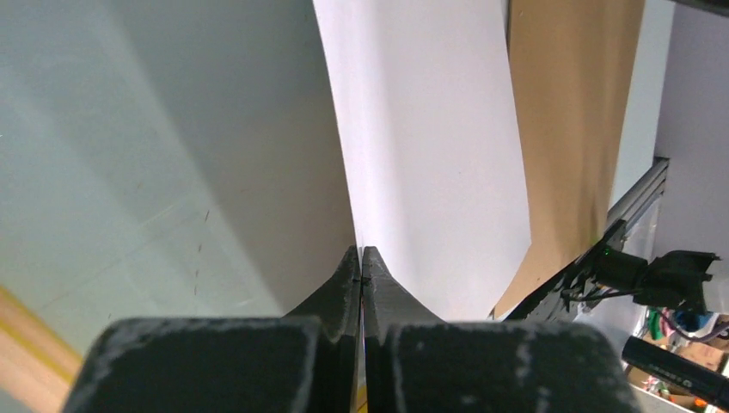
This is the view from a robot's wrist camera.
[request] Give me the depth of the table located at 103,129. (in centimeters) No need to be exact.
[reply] 17 cm
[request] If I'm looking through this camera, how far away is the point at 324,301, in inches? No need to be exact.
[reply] 3 in
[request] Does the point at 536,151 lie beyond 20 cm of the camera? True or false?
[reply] true
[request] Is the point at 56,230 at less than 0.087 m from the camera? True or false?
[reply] false
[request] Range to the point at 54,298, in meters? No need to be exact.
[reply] 0.17 m
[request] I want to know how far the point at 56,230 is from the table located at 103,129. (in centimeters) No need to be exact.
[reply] 5 cm
